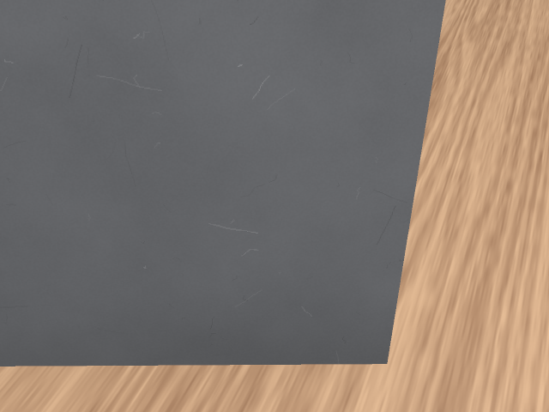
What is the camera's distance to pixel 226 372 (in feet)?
1.066

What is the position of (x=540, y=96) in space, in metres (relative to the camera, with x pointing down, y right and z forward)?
(-0.071, 0.173, 0.553)

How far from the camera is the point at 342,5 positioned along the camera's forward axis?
9.98 inches

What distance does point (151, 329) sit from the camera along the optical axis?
12.45 inches

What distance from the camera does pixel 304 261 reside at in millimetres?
304

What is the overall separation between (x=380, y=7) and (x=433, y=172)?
21.8 centimetres

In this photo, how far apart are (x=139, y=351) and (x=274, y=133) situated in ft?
0.343

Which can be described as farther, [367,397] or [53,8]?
[367,397]

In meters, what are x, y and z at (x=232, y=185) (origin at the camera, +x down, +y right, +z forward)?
(-0.007, -0.014, 0.285)

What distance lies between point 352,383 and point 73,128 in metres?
0.141

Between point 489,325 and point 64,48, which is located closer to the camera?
point 64,48

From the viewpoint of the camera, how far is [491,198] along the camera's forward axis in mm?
442

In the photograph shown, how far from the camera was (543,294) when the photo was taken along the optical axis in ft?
1.231

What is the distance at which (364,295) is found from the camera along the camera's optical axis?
314mm

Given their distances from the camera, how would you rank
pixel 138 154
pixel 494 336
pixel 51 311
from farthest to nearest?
pixel 494 336 → pixel 51 311 → pixel 138 154

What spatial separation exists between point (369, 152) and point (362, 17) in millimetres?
47

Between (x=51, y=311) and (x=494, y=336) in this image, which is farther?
(x=494, y=336)

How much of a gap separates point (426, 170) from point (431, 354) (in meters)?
0.149

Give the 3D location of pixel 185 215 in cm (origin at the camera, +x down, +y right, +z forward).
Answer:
(0.3, -3.0, 29.0)

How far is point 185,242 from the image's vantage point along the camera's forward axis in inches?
11.66

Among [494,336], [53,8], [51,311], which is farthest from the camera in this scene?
[494,336]

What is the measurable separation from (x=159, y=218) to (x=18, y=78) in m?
0.066

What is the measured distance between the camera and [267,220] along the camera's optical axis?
0.962 ft
